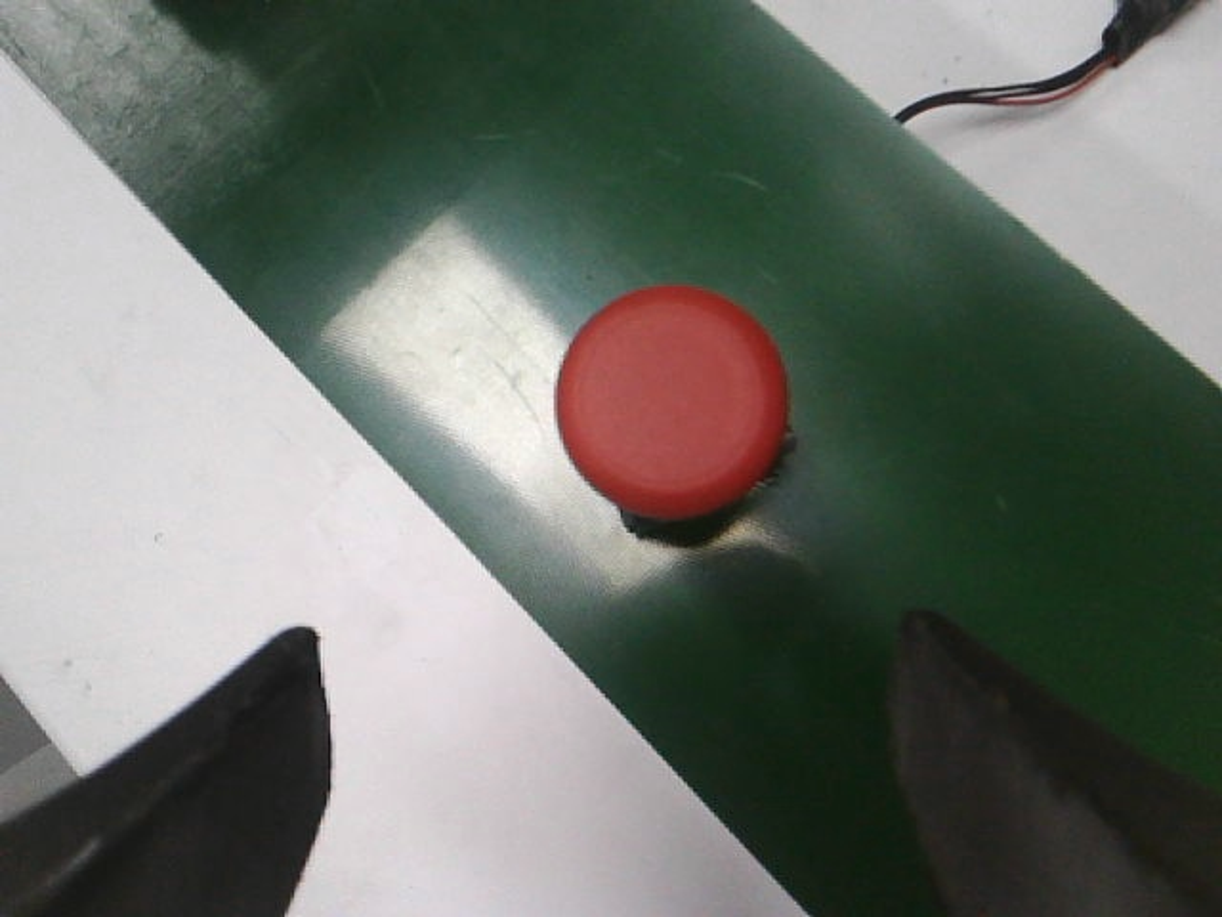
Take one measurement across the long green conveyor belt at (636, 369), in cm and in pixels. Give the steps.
True size ≈ 14.3 cm
Endpoints: (461, 534), (896, 127)
Size in the image = √((896 − 461)² + (534 − 127)²) = 596 px
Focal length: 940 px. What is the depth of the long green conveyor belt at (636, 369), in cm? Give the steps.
Distance from the camera = focal length × true size ÷ size in the image = 940 × 14.3 ÷ 596 = 22.6 cm
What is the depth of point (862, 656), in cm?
21.0
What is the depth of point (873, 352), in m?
0.220
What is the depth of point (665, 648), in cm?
21.7
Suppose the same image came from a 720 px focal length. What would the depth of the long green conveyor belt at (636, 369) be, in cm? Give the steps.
Distance from the camera = focal length × true size ÷ size in the image = 720 × 14.3 ÷ 596 = 17.3 cm
